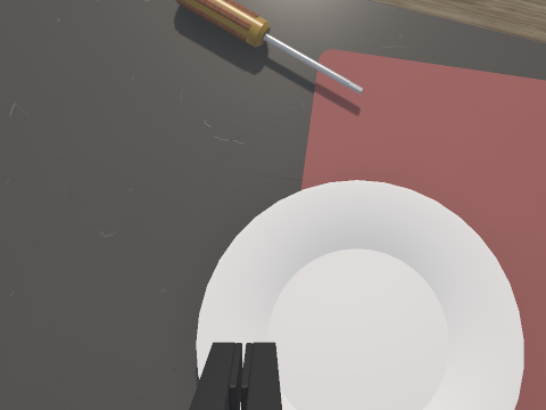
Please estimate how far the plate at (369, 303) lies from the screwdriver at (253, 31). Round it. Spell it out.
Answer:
Twenty centimetres.
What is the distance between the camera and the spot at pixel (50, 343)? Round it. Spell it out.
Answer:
Thirty-four centimetres.
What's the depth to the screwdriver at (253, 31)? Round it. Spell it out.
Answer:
Thirty-five centimetres.
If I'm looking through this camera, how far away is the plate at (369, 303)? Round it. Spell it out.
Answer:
Thirty-four centimetres.
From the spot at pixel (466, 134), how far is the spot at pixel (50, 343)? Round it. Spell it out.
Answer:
Thirty-two centimetres.
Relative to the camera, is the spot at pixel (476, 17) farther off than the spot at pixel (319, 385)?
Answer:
Yes.
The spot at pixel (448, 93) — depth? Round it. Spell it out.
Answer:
Thirty-six centimetres.
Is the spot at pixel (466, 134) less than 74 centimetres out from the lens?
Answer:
Yes.
